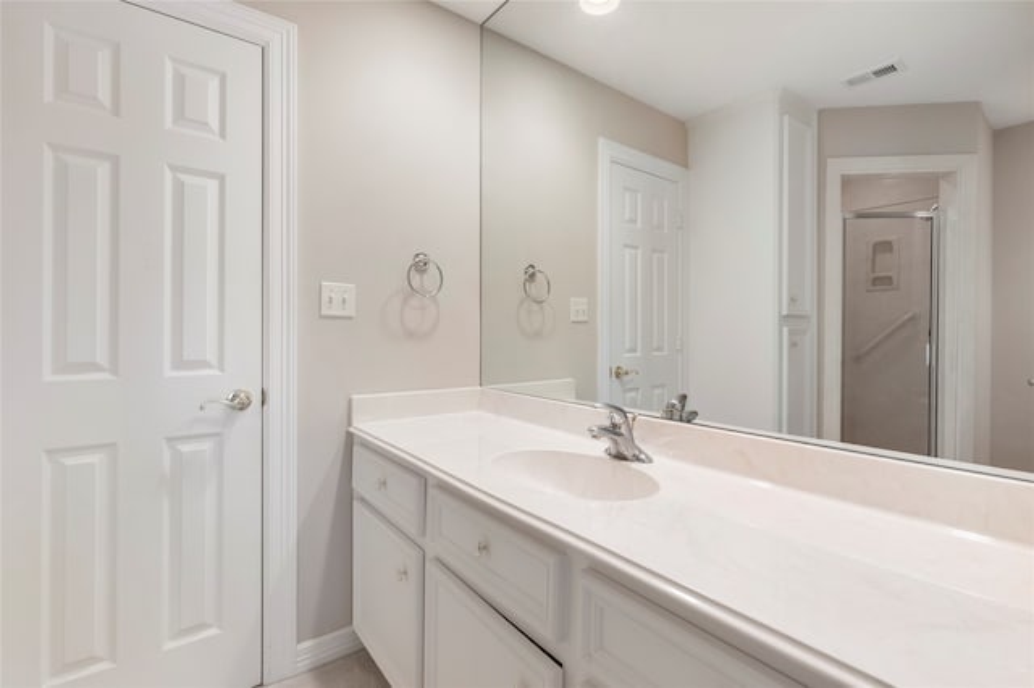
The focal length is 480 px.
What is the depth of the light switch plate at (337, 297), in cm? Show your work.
Opposite edges: (337, 282), (337, 318)
Real size: about 12.1 cm
Size in the image = 318 - 282 = 36 px
Distance = focal length * real size / size in the image = 480 * 12.1 / 36 = 161.3 cm
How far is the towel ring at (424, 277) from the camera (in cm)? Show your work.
Opposite edges: (425, 252), (425, 298)
Real size: about 17.2 cm
Size in the image = 298 - 252 = 46 px
Distance = focal length * real size / size in the image = 480 * 17.2 / 46 = 179.5 cm
